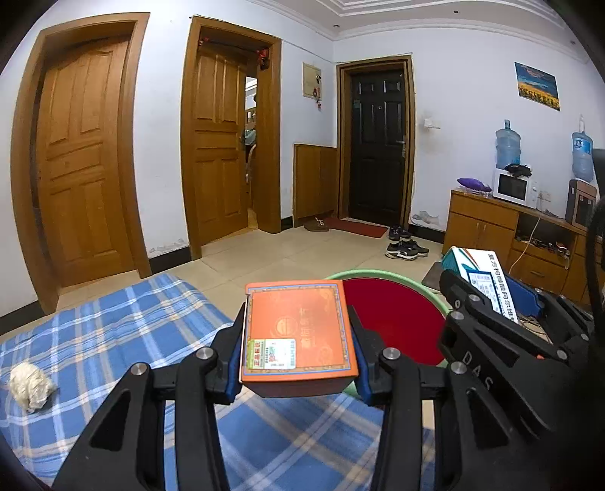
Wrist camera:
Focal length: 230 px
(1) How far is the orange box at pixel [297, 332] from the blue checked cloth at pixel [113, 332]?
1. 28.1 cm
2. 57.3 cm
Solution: 1.
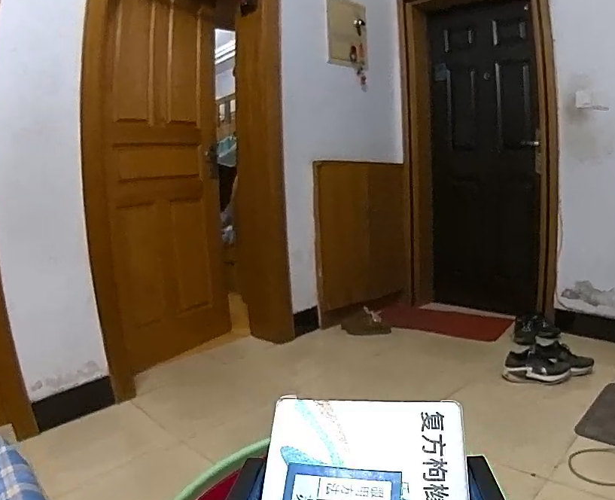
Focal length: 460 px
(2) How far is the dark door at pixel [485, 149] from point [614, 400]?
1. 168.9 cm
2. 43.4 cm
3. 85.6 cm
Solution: 1.
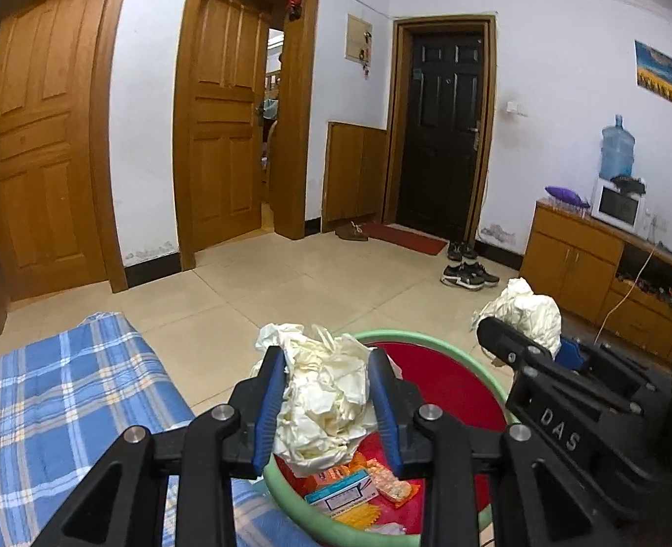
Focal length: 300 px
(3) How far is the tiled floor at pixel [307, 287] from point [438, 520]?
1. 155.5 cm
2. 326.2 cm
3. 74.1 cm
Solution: 1.
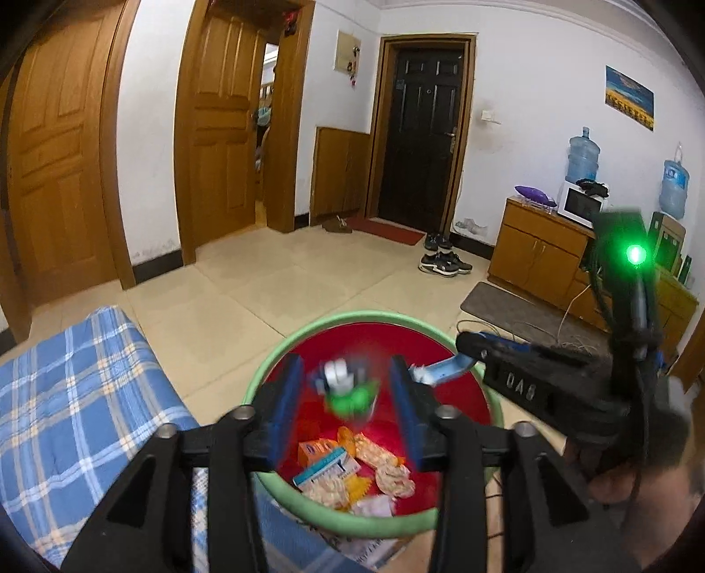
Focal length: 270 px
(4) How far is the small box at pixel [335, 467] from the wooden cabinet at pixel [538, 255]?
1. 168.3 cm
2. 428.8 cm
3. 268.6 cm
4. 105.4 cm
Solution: 1.
